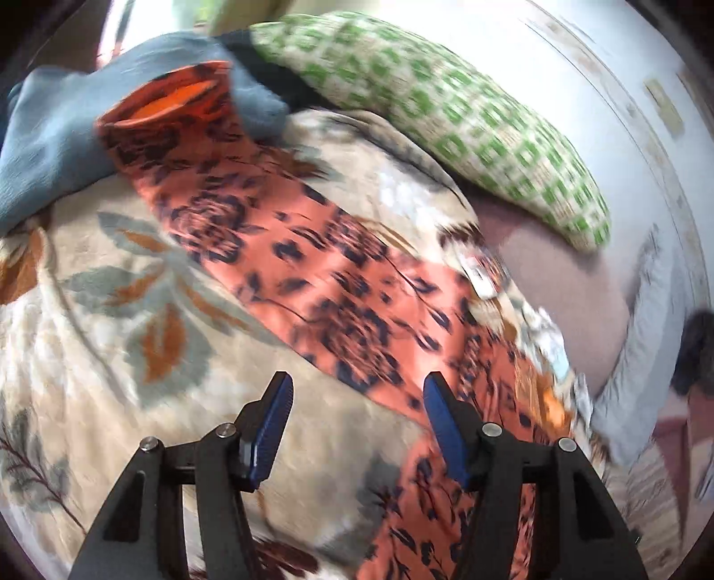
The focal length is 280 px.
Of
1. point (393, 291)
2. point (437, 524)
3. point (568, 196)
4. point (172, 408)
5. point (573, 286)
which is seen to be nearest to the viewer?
point (172, 408)

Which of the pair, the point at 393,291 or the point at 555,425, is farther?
the point at 555,425

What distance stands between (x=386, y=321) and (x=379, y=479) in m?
0.130

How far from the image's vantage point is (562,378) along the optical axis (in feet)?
1.337

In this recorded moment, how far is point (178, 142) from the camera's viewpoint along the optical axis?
0.566ft

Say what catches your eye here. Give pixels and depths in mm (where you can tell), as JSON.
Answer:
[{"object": "orange floral garment", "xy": [339, 285], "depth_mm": 220}, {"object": "blue-grey cloth", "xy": [53, 142]}]

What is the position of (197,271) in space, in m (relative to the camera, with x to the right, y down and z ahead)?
(-0.111, -0.025, 0.166)

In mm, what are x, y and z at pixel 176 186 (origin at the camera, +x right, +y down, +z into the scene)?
(-148, -99, 173)

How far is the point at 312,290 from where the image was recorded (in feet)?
0.670

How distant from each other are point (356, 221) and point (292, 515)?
262mm

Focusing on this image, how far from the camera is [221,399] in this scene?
139mm

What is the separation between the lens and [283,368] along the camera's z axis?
0.173 meters

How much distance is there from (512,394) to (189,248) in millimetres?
363

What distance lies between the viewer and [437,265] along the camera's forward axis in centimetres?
28.4

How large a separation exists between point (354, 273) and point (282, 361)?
0.103 metres

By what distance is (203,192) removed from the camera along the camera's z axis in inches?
7.29

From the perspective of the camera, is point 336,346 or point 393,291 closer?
point 336,346

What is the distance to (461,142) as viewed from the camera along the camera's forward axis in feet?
1.023
